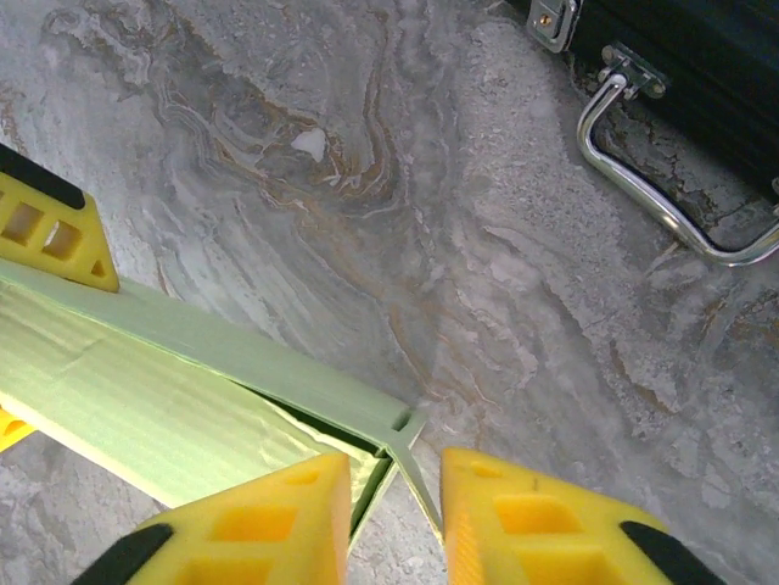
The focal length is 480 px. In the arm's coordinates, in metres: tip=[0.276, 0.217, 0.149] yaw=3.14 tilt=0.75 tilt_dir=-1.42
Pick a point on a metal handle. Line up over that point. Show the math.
Metal handle: at (663, 201)
Spot straight below the gripper: (437, 453)
Offset right in the picture ≈ 0.111 m
Offset up in the picture ≈ 0.110 m
Picture right, in the arm's axes = (cos(yaw), sin(yaw)) = (cos(3.14), sin(3.14)) = (-1.000, 0.002)
Picture up, in the arm's axes = (-sin(yaw), cos(yaw)) = (-0.002, -1.000)
Move = offset right × picture right + offset up × picture up = 0.111 × (-1.000, 0.002) + 0.110 × (-0.002, -1.000) = (-0.111, -0.110) m
New position = tip + move = (0.276, 0.217) + (-0.111, -0.110) = (0.165, 0.107) m
Length of the move = √((-0.111)² + (-0.110)²) = 0.156 m
Lined up to begin with (within 0.02 m)? 0.156 ≥ 0.02, so no
